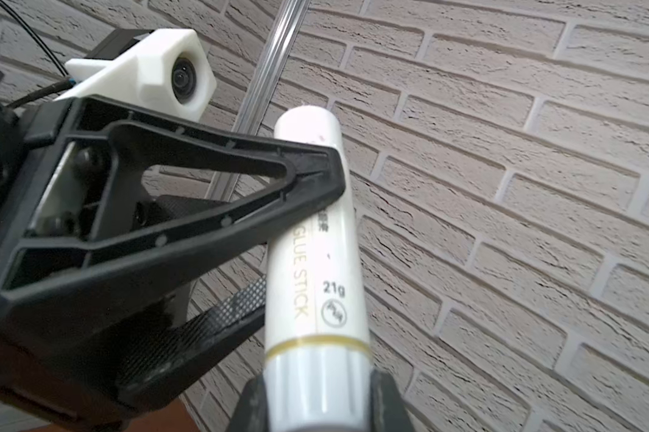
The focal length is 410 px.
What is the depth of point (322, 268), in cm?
9.8
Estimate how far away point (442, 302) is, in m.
0.577
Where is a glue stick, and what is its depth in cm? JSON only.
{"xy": [317, 359], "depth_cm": 8.5}
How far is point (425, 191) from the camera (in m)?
0.623
